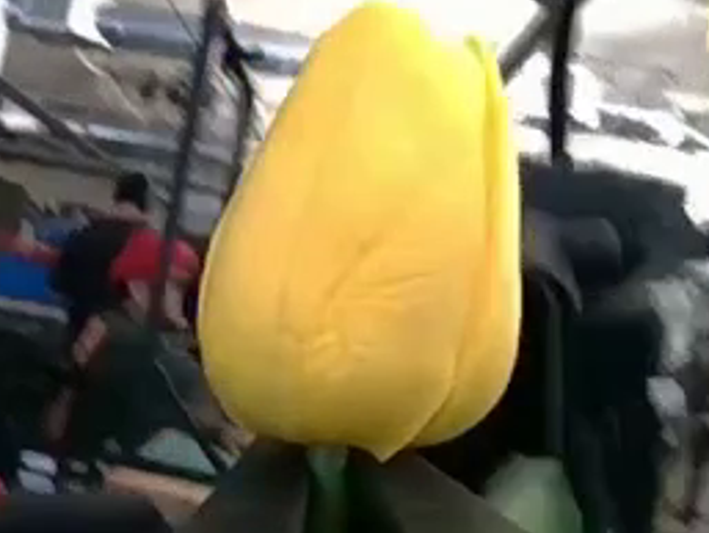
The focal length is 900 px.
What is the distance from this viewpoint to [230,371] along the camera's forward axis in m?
0.091

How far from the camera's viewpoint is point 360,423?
90 mm

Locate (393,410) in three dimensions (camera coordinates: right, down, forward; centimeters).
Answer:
(0.4, 1.4, 8.9)

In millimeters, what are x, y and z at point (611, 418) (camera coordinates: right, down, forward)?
(46, 28, 172)

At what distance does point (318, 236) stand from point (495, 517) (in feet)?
0.103

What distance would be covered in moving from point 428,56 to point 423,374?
0.033 meters

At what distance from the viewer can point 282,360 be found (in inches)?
3.49

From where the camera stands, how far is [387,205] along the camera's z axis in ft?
0.298

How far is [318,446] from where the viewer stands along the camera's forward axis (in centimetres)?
9.3

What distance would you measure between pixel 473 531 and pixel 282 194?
38mm

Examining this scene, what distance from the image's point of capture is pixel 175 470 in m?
1.994

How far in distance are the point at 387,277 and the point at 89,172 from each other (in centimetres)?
494.1

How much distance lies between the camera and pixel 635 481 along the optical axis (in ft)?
0.560

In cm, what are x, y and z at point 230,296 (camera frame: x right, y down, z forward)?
(-1.3, 0.3, 9.2)

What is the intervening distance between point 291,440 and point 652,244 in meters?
0.153

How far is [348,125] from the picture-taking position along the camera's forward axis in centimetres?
9.3

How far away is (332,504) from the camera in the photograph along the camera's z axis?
0.092 meters
